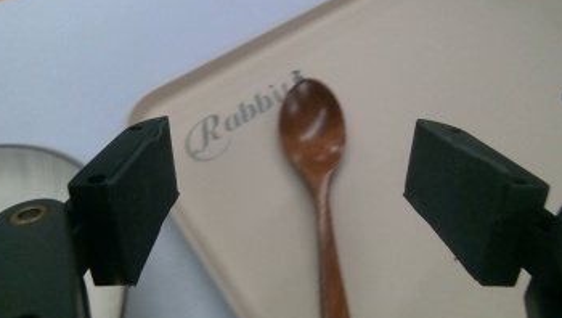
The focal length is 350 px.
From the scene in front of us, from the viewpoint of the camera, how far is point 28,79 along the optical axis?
0.263m

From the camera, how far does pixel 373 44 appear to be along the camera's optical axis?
275 millimetres

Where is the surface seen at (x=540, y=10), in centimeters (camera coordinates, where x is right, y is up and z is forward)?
(21.8, 12.5, 29.6)

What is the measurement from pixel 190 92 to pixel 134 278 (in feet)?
0.617

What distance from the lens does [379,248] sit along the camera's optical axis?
0.612 ft

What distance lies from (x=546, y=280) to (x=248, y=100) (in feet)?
0.656

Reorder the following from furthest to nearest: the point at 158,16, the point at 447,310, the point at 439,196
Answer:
the point at 158,16 → the point at 447,310 → the point at 439,196

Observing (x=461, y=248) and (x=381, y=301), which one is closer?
(x=461, y=248)

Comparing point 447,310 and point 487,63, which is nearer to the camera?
point 447,310

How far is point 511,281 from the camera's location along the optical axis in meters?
0.082

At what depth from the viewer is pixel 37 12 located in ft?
1.026

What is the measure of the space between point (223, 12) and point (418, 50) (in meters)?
0.168

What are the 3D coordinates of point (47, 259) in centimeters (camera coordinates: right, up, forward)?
(-4.0, -1.7, 5.8)

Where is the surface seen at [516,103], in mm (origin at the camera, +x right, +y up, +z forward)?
(160, 38, 240)

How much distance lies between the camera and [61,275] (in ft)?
0.180

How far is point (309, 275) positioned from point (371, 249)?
0.118 feet

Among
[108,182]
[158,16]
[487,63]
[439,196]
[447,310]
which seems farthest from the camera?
[158,16]

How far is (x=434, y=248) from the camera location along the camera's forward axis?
187mm

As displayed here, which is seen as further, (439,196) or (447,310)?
(447,310)

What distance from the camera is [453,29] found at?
0.283m

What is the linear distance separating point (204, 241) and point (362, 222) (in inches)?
3.40

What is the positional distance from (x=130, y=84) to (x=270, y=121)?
11.4 centimetres

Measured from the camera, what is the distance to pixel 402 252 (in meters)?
0.185
